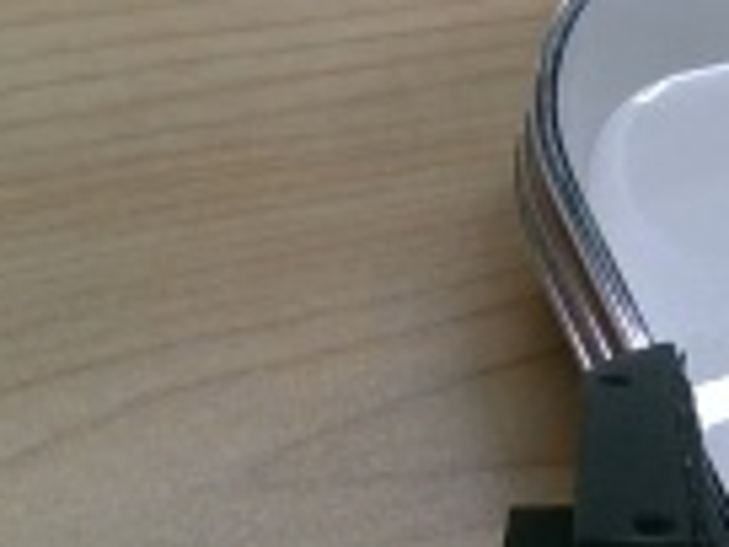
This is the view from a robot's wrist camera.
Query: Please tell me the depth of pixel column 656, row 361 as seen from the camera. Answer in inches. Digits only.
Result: 3.7
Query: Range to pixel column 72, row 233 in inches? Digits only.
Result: 5.8
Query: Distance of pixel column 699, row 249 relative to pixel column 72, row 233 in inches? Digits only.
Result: 2.9
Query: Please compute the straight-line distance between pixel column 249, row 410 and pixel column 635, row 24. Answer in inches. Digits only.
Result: 2.5
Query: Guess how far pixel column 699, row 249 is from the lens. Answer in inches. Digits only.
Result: 5.5
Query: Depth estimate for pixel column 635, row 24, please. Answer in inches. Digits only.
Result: 5.3
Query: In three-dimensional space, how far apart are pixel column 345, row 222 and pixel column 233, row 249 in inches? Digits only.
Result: 0.6
